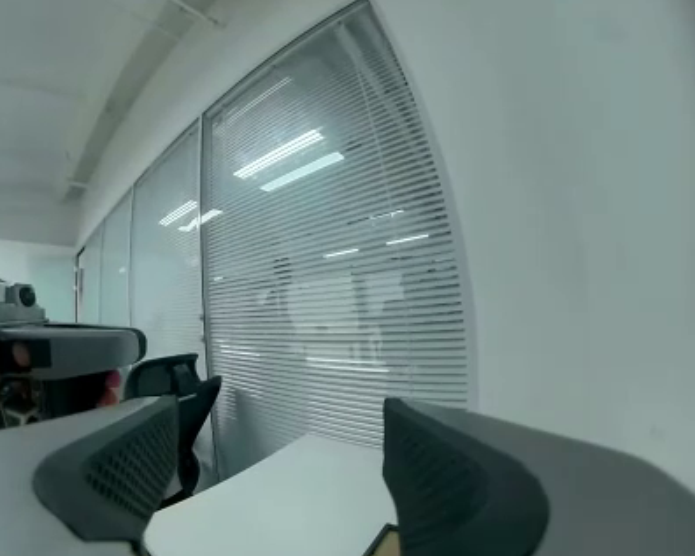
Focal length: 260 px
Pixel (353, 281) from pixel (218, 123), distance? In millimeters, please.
1187 mm

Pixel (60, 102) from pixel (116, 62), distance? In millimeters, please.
924 mm

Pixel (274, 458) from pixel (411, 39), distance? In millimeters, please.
1437 mm

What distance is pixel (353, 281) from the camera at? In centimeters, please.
85.1 cm

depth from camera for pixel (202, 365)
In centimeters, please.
115.7 cm

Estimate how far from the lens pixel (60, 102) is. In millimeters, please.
1410 mm

